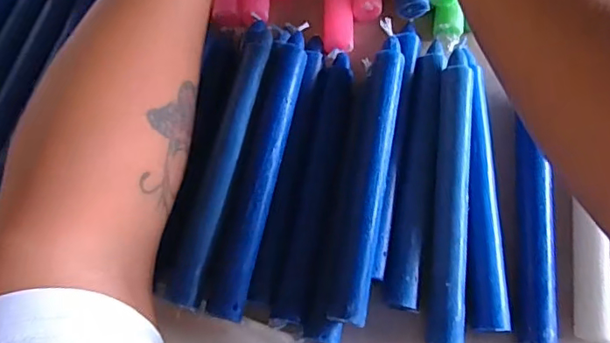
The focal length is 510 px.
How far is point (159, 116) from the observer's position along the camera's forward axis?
0.809ft

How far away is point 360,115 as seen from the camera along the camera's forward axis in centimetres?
37.5

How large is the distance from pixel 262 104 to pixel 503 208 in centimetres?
18.1

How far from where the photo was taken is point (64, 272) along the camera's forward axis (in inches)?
7.71

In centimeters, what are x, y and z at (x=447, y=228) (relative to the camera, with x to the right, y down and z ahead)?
(9.4, 3.8, 33.8)

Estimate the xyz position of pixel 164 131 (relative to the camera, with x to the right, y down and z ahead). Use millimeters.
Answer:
(-69, -20, 248)

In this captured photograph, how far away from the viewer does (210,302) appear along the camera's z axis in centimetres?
30.9

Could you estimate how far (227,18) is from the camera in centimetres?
40.4

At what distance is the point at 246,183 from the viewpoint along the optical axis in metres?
0.331

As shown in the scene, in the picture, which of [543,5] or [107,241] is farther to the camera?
[543,5]

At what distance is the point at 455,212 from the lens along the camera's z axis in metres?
0.340

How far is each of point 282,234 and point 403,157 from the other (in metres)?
0.101

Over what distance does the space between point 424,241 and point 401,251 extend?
0.017 meters

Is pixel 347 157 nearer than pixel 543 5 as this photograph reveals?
No

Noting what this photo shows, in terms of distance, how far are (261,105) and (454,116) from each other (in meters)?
0.136

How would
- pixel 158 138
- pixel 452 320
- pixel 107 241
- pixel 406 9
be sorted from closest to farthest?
pixel 107 241 < pixel 158 138 < pixel 452 320 < pixel 406 9

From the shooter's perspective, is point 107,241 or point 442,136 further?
point 442,136

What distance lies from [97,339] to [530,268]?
0.269 metres

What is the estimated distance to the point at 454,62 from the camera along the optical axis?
0.375 m

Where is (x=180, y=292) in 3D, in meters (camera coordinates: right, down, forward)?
(-0.075, 0.073, 0.308)

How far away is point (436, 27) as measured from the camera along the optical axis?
40.6 centimetres

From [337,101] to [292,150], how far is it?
51 millimetres

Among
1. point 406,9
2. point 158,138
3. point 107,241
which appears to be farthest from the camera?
point 406,9
